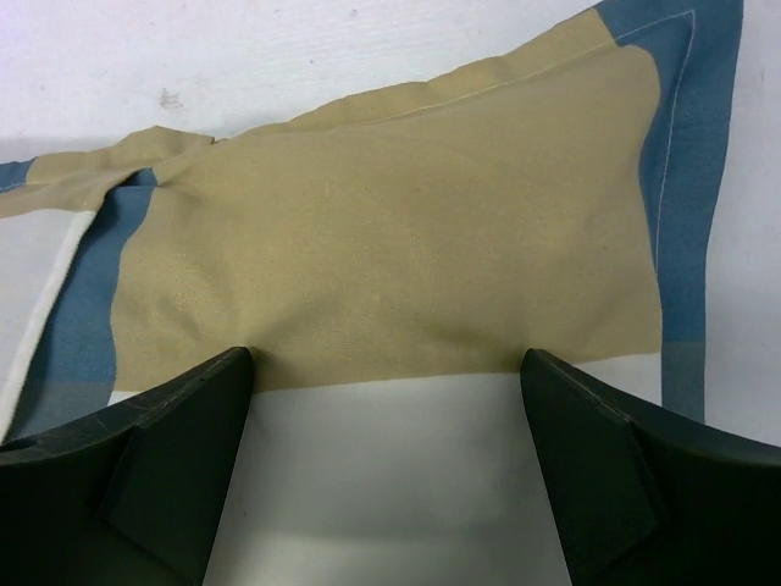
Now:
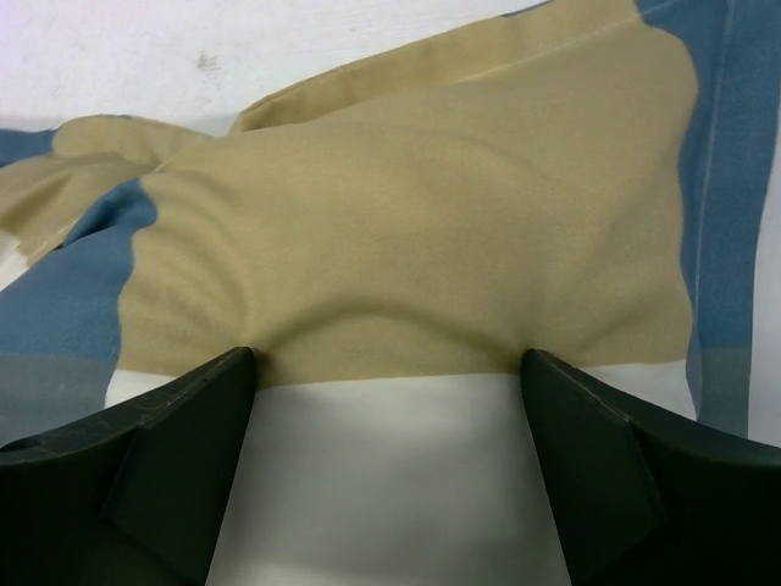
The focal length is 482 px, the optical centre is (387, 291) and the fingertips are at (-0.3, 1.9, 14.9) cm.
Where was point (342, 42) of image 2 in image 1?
[302, 74]
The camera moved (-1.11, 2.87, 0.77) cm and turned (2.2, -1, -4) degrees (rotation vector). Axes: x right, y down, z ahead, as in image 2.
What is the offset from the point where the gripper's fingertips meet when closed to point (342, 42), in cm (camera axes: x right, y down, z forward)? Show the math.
In image 1: (302, 74)
Lens distortion: small
With the camera's turn undone = (302, 74) rotated by (-2.2, 1, 4) degrees = (326, 91)
Parallax in y = 91 - 42 = 49 px
Pixels from centre = 91 - 291 = -200 px
Depth = (focal length * move down - pixels from centre * move ahead) / parallax = (482 * 2.87 - (-200) * 0.77) / 49 = (1383.34 - (-154)) / 49 = 1537.34 / 49 = 31.4 cm
Right of the camera: about -3.0 cm
Down from the camera: about -16.4 cm
From the fingertips = (right, down, depth) - fingertips = (-3.0, -16.4, 31.4) - (-0.3, 1.9, 14.9) = (-2.7, -18.3, 16.5) cm
Is that point where the fingertips would close? no
